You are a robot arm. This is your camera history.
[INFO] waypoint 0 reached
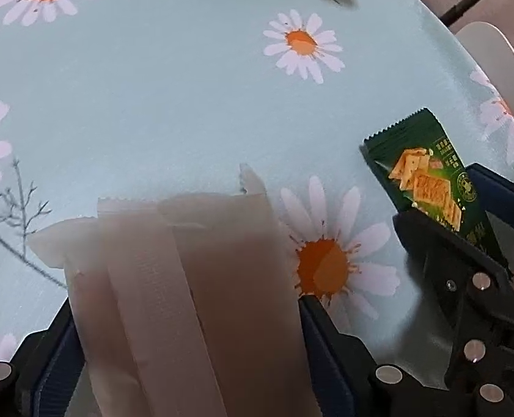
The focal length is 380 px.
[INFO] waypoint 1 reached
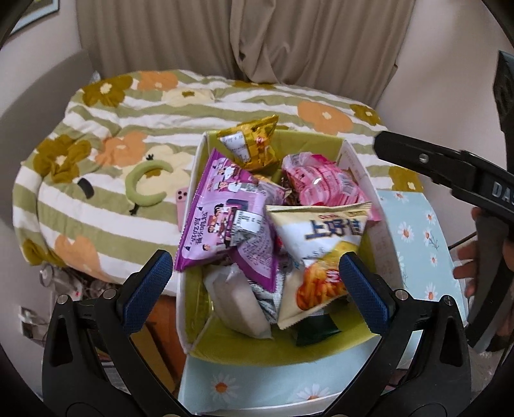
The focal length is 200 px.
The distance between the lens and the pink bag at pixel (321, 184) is 22 centimeters.
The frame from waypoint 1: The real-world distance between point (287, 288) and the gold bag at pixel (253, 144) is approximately 18 centimeters.
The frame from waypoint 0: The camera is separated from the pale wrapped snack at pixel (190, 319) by 9 centimeters.
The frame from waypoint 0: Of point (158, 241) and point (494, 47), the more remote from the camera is point (494, 47).
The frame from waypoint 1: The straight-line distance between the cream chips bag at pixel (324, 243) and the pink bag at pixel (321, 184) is 9 centimeters.
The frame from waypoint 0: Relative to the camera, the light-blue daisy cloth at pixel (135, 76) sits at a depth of 14 centimeters.
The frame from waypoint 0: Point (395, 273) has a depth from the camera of 14 centimeters.
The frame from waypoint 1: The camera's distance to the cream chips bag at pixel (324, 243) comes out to 15 centimeters.
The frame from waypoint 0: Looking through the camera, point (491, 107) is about 17 centimeters away.
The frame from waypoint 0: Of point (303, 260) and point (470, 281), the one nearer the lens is point (470, 281).
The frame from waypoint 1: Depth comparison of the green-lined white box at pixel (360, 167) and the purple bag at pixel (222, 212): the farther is the green-lined white box.
